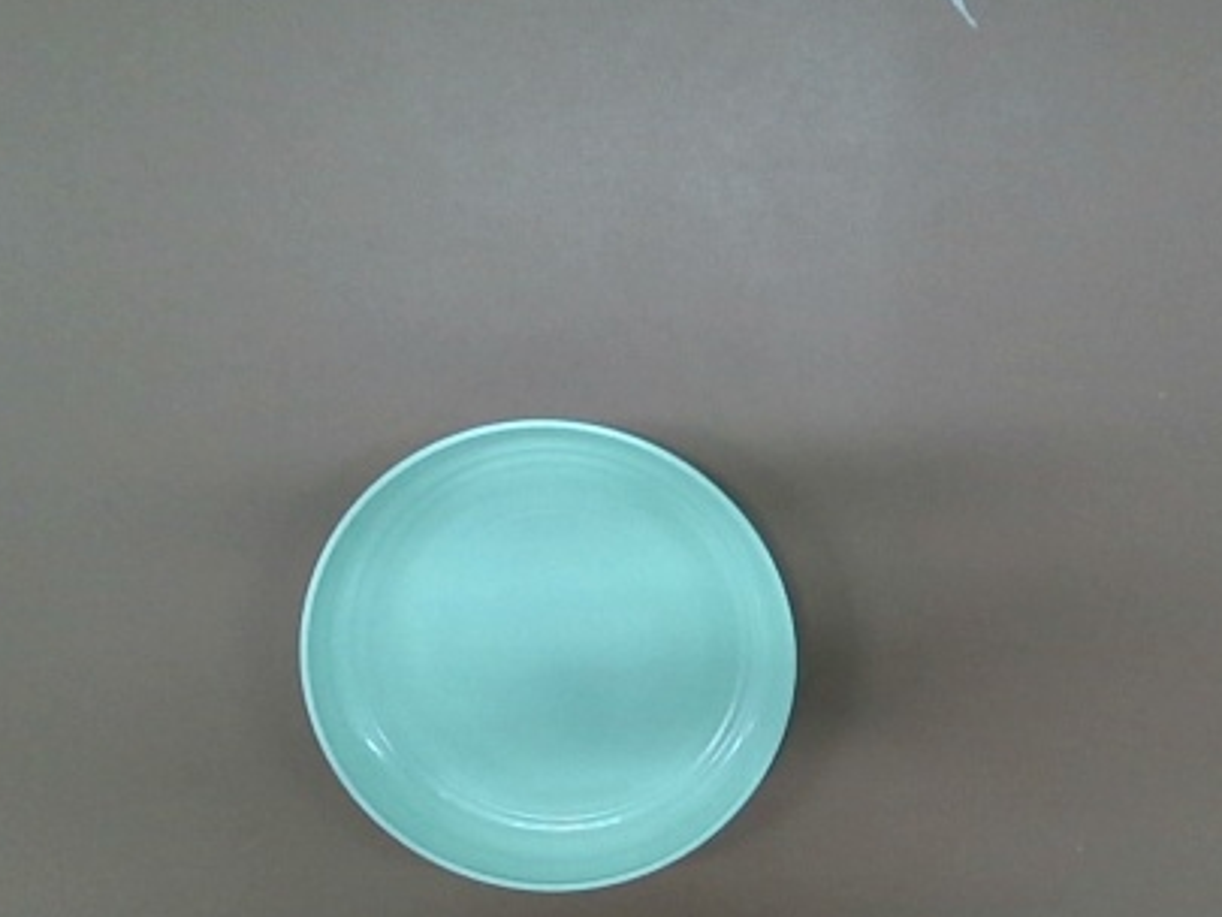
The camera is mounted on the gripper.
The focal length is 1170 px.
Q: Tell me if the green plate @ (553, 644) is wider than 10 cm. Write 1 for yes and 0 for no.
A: 1
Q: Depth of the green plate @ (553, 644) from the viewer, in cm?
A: 48.9
